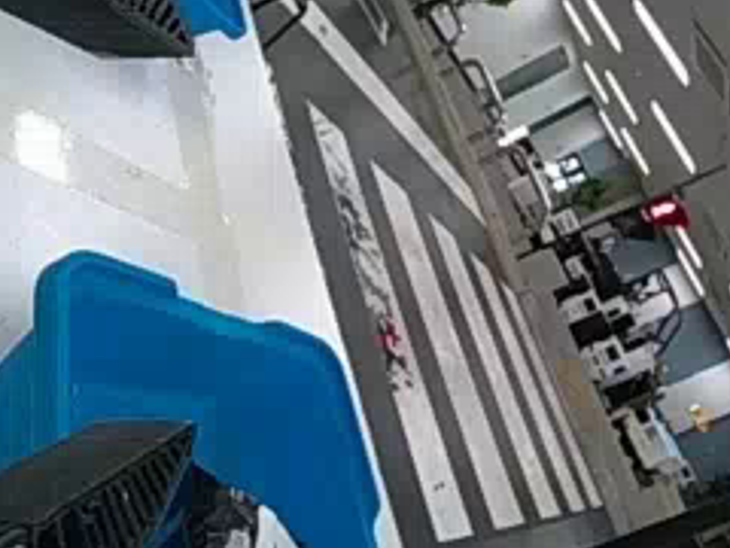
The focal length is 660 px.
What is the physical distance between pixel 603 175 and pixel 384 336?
211.47 inches

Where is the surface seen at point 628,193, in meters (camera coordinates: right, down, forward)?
(3.058, -0.936, 7.361)

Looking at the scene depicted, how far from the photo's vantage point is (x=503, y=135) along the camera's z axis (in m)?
7.72

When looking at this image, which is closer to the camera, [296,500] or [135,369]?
[135,369]

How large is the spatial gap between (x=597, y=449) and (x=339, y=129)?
4739 millimetres

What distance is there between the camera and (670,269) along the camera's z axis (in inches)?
355.70

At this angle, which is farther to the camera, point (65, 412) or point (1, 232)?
point (1, 232)

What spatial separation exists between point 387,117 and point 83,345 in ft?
16.18

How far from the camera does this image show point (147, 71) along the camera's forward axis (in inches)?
23.03

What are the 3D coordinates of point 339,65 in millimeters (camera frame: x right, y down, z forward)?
(-170, -1431, 4488)

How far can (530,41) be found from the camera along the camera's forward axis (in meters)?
7.52

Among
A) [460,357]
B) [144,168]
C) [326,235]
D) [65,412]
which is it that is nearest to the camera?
[65,412]

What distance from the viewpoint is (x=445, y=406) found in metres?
3.32

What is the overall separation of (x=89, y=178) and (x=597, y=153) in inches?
301.49

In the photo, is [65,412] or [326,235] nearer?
[65,412]

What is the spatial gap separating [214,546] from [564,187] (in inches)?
304.26

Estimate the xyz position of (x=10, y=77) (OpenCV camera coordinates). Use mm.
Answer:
(-224, -126, 437)

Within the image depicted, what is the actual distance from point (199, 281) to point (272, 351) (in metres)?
0.12

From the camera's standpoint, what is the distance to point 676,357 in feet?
30.60

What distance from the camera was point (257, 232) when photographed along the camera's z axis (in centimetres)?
63.2

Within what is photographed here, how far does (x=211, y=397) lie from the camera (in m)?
0.45

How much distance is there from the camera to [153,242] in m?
0.49

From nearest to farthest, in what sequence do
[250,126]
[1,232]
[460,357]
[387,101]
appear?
1. [1,232]
2. [250,126]
3. [460,357]
4. [387,101]
